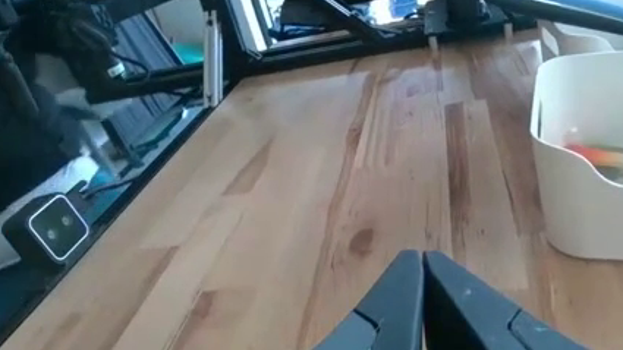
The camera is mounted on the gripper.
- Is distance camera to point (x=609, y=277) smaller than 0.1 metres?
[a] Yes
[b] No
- b
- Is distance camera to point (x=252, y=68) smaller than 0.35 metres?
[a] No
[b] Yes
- a
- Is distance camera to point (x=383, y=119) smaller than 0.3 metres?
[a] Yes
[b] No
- b
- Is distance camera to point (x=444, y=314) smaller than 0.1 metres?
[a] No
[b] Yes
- b
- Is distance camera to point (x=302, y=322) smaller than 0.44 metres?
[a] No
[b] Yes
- b
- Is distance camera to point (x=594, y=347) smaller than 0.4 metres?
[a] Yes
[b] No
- a
